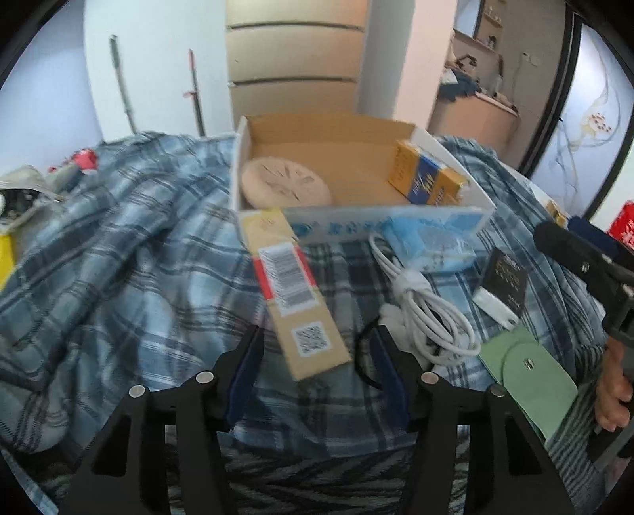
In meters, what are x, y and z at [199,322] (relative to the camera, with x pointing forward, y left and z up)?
(0.137, 0.073, -0.035)

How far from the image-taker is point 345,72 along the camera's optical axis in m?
0.74

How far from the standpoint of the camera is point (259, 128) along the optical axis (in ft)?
0.85

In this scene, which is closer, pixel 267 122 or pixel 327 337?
pixel 327 337

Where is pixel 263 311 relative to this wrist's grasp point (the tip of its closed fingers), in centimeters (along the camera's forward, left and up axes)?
(2.2, 3.4, 0.6)

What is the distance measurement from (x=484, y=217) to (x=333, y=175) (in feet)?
0.54

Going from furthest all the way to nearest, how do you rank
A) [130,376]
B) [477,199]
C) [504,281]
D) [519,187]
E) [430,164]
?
[519,187]
[477,199]
[430,164]
[504,281]
[130,376]

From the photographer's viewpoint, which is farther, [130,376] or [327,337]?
[130,376]

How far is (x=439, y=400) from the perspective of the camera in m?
0.06

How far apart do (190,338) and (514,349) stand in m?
0.23

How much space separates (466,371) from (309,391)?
106 millimetres

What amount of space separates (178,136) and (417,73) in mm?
1148

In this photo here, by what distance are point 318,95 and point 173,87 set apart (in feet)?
2.91

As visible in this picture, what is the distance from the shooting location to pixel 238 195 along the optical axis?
0.16 meters

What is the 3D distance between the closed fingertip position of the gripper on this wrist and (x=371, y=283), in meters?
0.06

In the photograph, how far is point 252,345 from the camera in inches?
3.82

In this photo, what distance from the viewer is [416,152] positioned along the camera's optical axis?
19.7cm

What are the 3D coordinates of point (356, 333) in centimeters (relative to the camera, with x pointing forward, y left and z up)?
(14.4, -2.5, -4.1)

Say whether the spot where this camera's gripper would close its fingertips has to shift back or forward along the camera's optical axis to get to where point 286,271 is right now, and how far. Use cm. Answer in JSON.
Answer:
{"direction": "back", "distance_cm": 2.6}

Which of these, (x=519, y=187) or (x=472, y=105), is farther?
(x=472, y=105)

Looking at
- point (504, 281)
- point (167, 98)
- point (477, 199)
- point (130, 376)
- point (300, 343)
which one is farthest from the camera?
point (167, 98)

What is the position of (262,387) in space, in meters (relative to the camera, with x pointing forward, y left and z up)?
(0.112, 0.028, -0.061)

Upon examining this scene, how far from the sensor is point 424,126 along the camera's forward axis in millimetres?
1087

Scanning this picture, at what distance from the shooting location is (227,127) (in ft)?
4.08

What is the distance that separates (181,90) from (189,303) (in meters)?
1.47

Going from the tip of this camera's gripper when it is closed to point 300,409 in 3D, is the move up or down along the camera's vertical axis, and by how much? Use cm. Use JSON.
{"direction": "down", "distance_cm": 4.0}

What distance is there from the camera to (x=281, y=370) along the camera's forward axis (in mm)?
127
